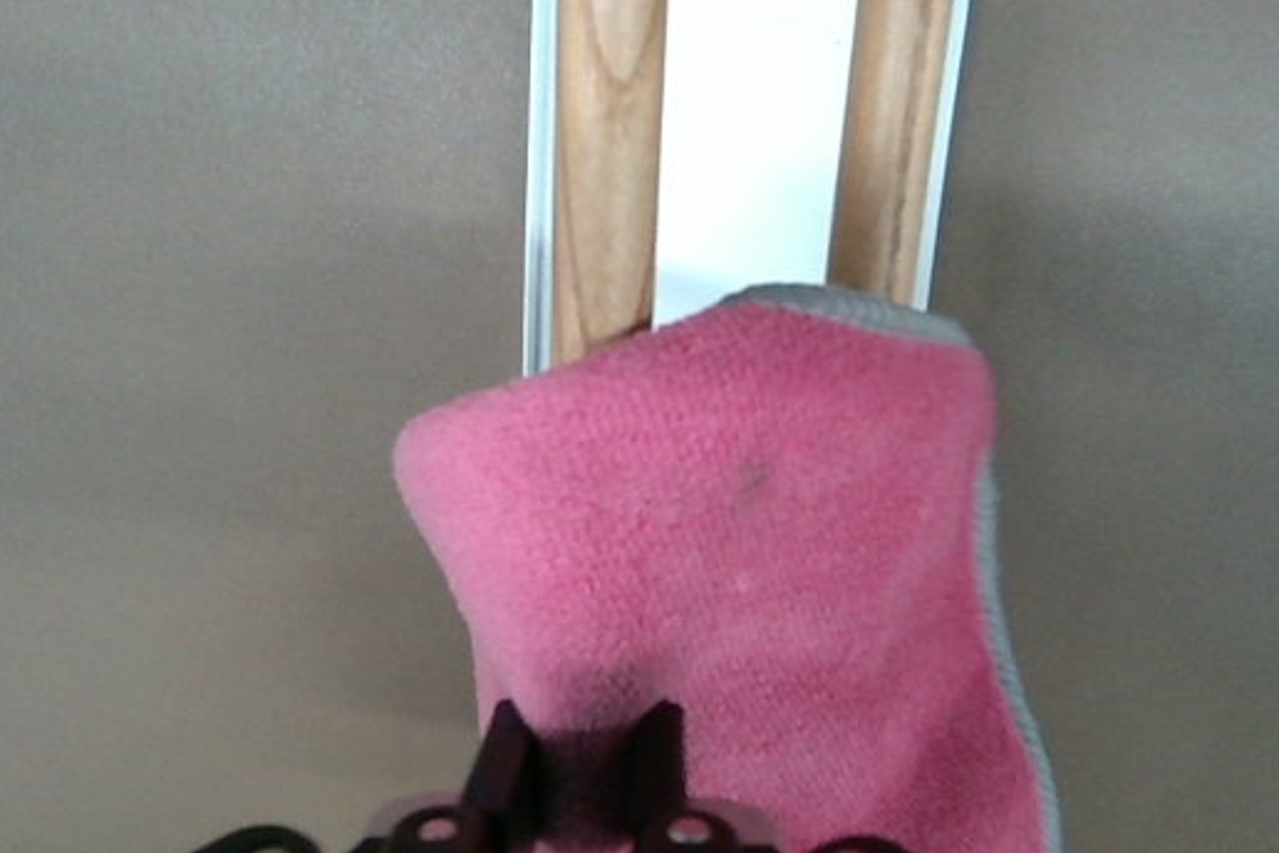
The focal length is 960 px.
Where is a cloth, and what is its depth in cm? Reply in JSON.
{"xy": [725, 519], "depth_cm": 14.0}
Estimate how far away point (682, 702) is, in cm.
14.9
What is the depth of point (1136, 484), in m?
0.27
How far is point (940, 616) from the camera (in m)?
0.17
